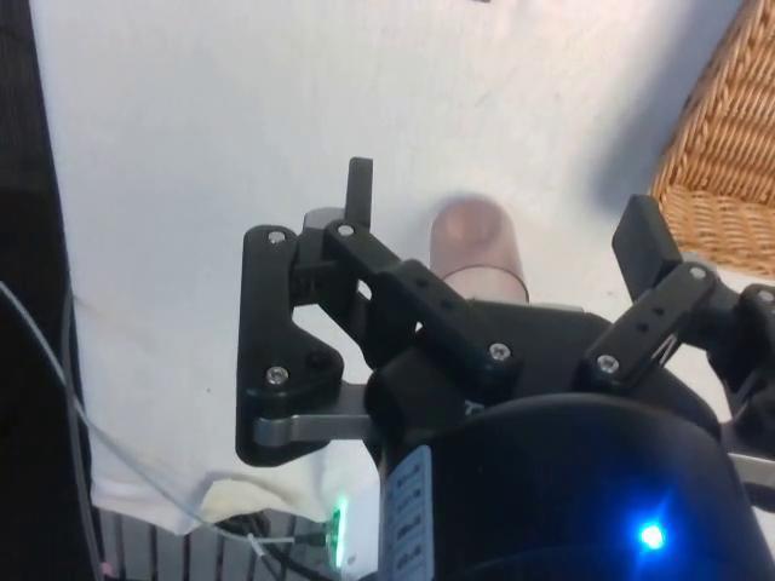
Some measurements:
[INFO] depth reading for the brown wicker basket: 538 mm.
